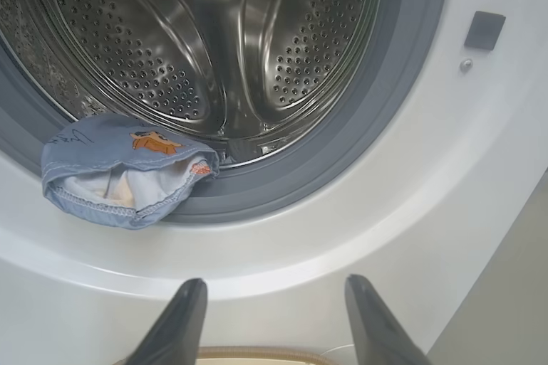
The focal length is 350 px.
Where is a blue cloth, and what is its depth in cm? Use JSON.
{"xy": [122, 167], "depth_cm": 26.2}
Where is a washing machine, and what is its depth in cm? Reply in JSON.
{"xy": [382, 92], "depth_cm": 23.8}
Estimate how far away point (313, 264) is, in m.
0.321
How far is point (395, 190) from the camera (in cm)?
28.6
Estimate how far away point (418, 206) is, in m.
0.286
